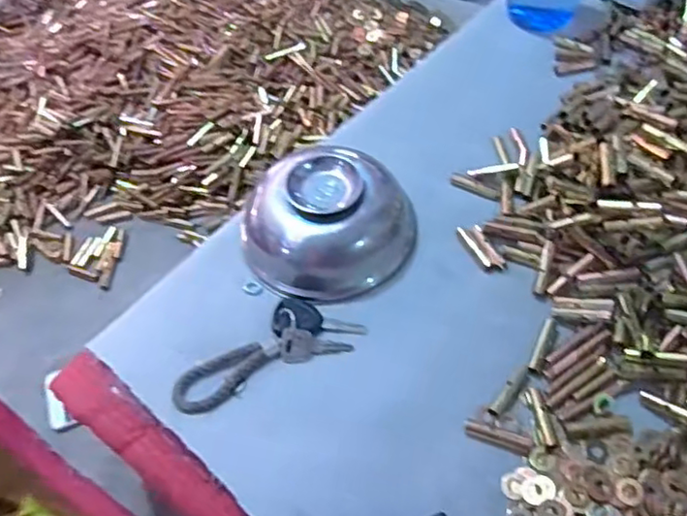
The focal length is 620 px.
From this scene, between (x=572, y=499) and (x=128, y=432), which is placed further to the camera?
(x=128, y=432)

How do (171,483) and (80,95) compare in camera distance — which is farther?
(80,95)

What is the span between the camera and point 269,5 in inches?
40.56

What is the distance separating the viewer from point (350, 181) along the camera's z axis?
476mm

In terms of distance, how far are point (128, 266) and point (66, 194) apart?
5.99 inches

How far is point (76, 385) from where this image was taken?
1.511ft

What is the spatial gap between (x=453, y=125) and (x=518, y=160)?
0.076 metres

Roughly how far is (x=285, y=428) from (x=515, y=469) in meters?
0.153

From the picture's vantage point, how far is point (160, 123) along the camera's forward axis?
2.783 ft

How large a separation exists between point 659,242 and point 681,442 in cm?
13.7

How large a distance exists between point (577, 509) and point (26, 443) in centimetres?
54.9

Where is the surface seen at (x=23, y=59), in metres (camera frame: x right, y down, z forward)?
(-0.488, -0.303, 0.986)

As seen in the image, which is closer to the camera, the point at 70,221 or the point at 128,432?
the point at 128,432

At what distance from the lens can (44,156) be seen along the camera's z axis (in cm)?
85.2

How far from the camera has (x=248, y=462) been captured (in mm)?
401

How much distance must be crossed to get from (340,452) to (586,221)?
0.822ft

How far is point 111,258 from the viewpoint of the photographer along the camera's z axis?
31.28 inches

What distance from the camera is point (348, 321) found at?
0.472 meters

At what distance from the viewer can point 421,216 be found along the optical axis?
523 millimetres

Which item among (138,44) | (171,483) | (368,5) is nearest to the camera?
(171,483)

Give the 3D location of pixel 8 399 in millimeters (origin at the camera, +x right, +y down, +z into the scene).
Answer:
(-359, 152, 693)

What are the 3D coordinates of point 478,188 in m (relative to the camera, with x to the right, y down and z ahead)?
(0.117, -0.060, 0.535)

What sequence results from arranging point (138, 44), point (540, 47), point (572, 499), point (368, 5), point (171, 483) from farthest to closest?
point (368, 5), point (138, 44), point (540, 47), point (171, 483), point (572, 499)
